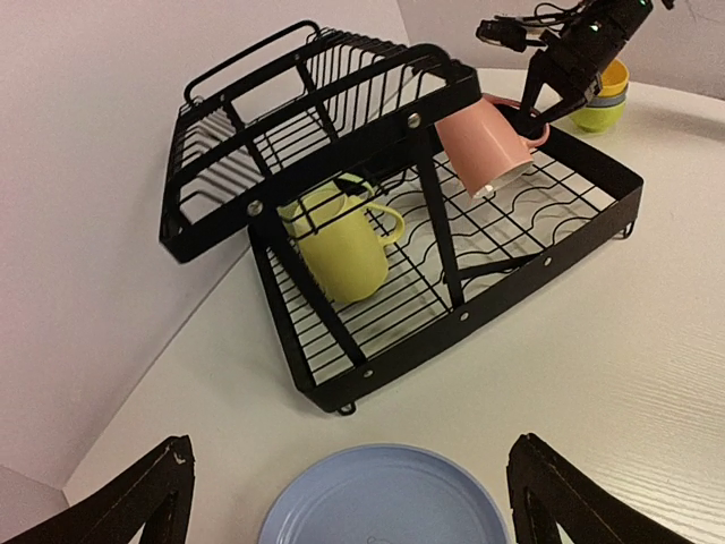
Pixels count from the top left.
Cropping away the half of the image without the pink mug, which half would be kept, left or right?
right
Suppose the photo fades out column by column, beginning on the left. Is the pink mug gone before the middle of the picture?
no
